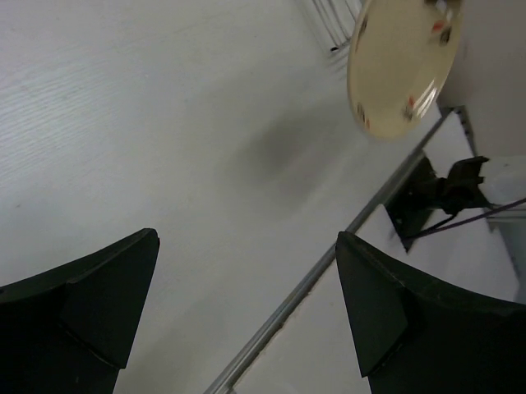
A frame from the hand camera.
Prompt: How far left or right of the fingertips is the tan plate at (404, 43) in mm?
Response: Right 139mm.

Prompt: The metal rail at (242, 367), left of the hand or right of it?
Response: Left.

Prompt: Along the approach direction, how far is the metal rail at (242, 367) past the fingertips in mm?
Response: Approx. 15mm.

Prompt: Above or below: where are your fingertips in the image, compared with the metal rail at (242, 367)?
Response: Above.

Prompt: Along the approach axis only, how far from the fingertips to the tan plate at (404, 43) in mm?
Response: Approx. 216mm.

